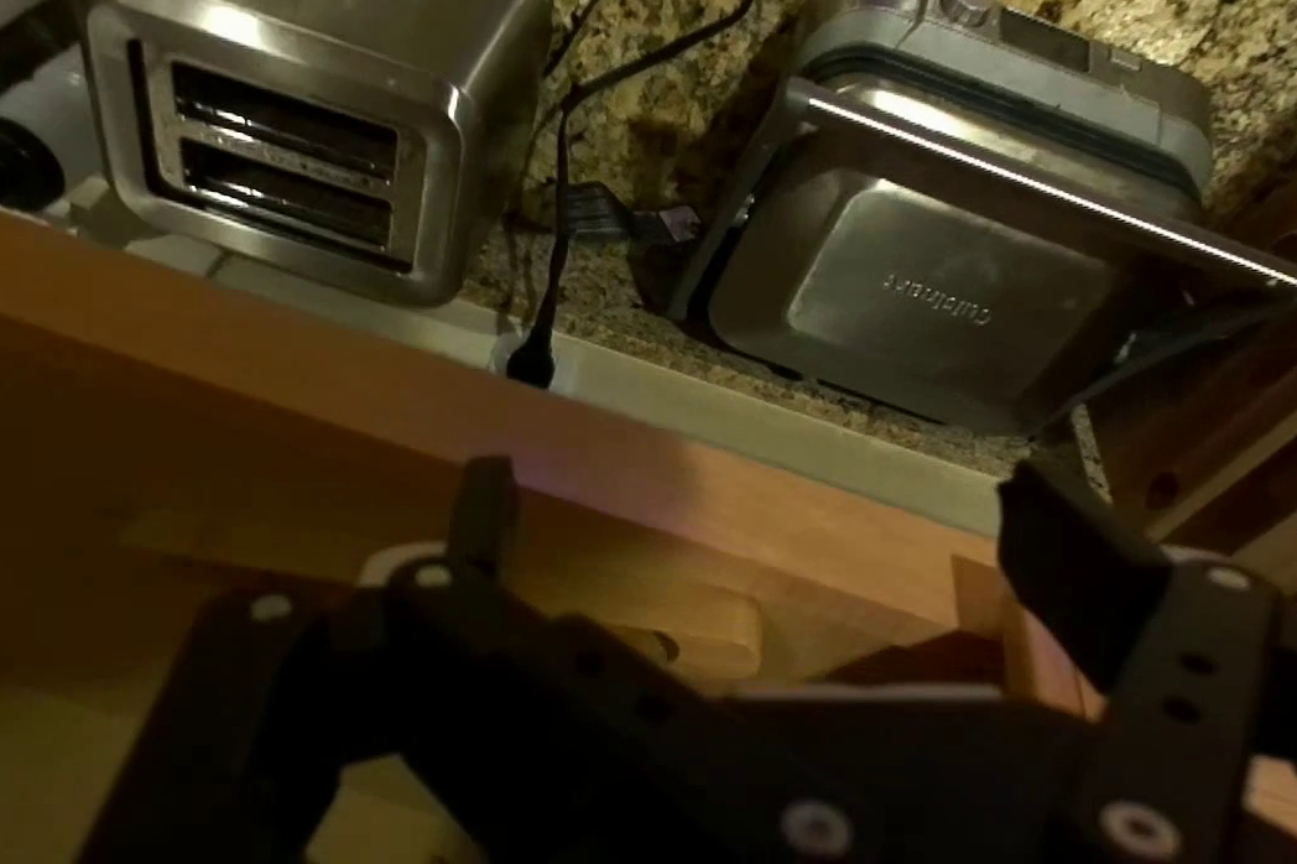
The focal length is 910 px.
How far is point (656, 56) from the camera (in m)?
0.69
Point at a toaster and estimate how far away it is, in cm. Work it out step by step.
Position in the image: (959, 261)
Edge pixels: (946, 421), (1108, 44)
Span in pixels = √((1108 − 946)² + (421 − 44)²) = 410 px
Actual span ≈ 27.7 cm
Distance from the camera = focal length × actual span ÷ span in pixels = 910 × 27.7 ÷ 410 = 61.5 cm
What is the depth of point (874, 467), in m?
0.77
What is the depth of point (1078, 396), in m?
0.69
